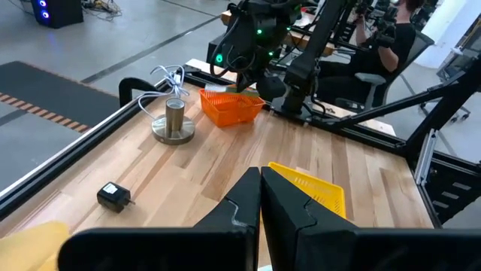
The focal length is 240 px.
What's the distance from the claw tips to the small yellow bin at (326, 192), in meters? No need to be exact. 0.43 meters.
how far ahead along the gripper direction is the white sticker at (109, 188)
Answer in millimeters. 245 millimeters.
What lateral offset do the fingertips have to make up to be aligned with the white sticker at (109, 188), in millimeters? Left: 228 millimeters.
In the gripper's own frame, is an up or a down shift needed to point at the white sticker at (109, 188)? Down.
